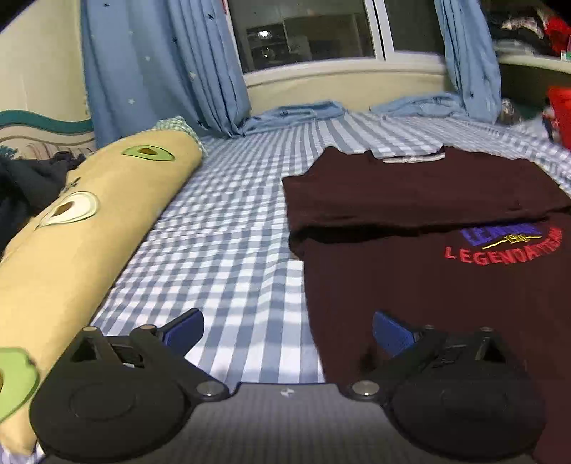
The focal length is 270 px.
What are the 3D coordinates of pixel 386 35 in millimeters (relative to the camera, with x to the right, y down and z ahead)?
(542, -1170, 1042)

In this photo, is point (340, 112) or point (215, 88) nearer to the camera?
point (215, 88)

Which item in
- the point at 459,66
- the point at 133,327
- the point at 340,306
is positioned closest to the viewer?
the point at 340,306

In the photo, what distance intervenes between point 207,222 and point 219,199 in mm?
94

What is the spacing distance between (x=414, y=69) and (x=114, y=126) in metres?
1.703

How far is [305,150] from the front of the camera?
27.82 inches

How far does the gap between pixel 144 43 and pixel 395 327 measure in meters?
1.532

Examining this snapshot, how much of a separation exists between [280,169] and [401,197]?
1.072 feet

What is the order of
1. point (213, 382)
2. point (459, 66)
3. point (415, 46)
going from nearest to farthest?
point (213, 382) < point (459, 66) < point (415, 46)

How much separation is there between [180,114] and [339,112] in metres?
0.798

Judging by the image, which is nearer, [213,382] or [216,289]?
[213,382]

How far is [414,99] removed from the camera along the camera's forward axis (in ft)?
3.583

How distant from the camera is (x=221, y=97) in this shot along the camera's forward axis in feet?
3.374

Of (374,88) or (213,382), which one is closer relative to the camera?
(213,382)

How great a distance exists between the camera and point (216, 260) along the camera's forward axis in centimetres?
33.5

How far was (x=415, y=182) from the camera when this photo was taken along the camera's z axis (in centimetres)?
41.0

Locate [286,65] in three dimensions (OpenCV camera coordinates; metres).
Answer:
(-0.011, -0.969, 1.177)

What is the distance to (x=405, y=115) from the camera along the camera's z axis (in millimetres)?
1026

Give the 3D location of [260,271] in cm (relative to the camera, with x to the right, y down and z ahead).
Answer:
(-3.2, 2.8, 30.0)

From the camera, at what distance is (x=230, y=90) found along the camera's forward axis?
40.10 inches

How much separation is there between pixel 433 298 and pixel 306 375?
4.93 inches

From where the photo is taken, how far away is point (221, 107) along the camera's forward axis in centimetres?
105.2

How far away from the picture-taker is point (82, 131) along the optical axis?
100.5cm
